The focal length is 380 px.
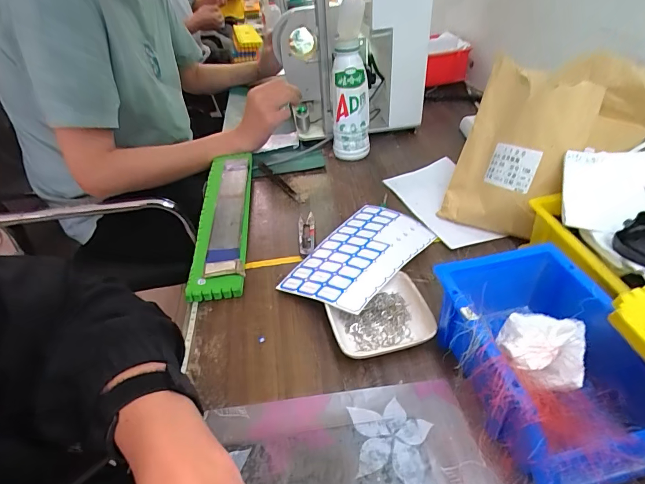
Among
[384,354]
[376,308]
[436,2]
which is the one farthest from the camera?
[436,2]

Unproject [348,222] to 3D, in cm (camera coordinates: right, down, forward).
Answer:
(3.6, -2.7, 54.2)

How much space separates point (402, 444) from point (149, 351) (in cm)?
21.2

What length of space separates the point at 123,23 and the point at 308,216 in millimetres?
540

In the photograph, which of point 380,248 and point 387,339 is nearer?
point 387,339

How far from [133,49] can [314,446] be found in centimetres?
80.5

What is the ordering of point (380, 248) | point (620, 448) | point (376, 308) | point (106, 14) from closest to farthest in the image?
point (620, 448), point (376, 308), point (380, 248), point (106, 14)

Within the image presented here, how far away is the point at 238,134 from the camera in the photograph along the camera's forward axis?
29.24 inches

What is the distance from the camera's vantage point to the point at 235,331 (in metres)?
0.415

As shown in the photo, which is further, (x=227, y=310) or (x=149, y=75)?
(x=149, y=75)

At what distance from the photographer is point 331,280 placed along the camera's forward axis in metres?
0.433

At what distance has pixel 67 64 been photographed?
0.566 m

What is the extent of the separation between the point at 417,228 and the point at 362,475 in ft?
1.035

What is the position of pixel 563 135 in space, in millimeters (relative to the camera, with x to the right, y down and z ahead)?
(271, -120, 432)

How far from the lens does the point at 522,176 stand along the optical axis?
0.463 meters

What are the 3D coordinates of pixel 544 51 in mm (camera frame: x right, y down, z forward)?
(347, -298, 600)

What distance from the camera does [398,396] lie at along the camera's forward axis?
1.123ft

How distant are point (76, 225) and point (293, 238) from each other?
1.867 ft

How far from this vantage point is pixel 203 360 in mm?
390

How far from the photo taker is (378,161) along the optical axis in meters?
0.718

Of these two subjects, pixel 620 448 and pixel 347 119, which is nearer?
pixel 620 448

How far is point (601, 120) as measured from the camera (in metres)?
0.518

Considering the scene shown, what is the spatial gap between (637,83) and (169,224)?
0.776m
